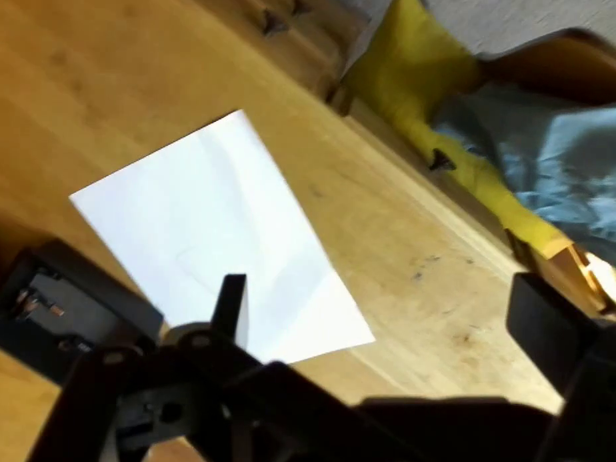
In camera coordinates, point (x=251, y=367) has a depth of 3.9 in.
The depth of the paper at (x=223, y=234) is 19.2 in.
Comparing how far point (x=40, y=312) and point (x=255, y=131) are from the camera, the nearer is point (x=255, y=131).
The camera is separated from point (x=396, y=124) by 25.0 in.
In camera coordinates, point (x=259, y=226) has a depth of 18.8 in.
